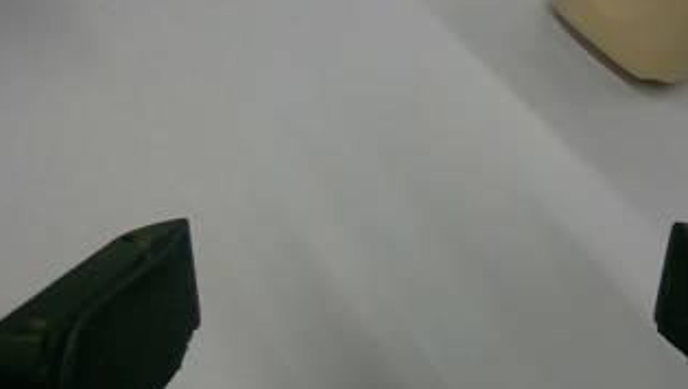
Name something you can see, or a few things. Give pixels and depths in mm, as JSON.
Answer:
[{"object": "cup", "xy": [678, 1], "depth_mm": 169}]

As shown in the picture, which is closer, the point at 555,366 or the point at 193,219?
the point at 555,366

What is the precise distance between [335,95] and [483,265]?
0.100 m

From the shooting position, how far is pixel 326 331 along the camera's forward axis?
6.37 inches

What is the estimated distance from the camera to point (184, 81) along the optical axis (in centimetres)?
22.4

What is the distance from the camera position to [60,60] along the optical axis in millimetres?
234

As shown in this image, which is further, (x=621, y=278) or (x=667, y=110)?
(x=667, y=110)

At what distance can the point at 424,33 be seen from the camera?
0.762 ft

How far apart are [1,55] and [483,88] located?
0.225 meters

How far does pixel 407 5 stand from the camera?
0.243 meters

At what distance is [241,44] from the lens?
0.768 ft

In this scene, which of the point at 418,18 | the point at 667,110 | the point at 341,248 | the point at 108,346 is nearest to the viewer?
the point at 108,346

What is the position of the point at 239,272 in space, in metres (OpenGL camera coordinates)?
(-0.037, -0.028, -0.174)

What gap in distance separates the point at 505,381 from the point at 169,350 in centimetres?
11.3

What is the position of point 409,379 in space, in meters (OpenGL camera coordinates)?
(0.022, -0.060, -0.152)

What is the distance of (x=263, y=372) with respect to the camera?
6.16 inches

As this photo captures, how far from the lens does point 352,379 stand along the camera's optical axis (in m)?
0.153

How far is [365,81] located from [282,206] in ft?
0.236
